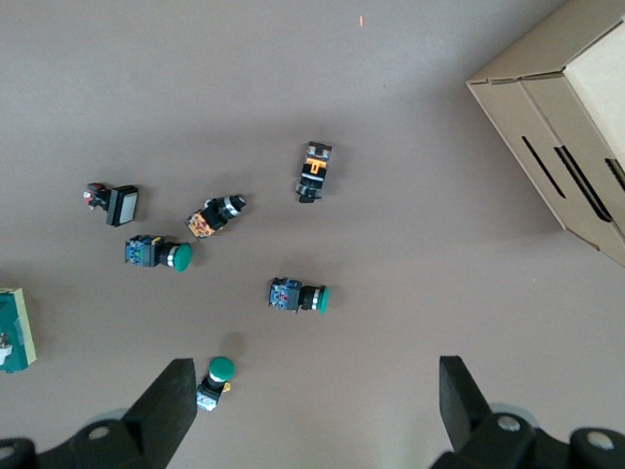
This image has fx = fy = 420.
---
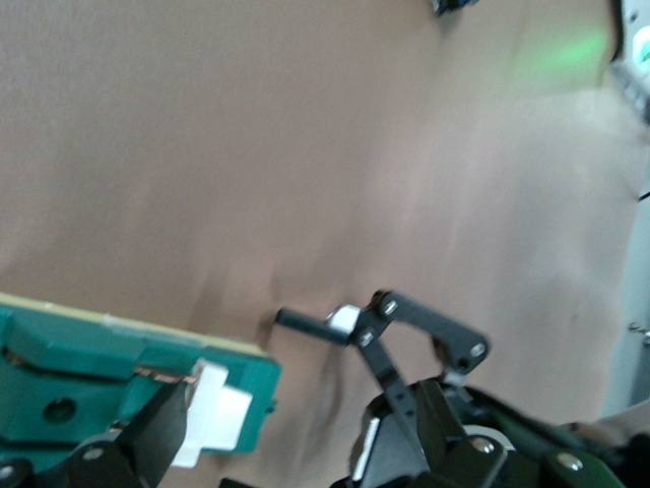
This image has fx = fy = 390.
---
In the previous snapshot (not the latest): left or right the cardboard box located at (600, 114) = right
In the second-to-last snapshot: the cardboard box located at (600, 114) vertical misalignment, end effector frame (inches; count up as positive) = 4.4
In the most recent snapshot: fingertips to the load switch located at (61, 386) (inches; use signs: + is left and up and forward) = 2.8, 0.8, -1.6
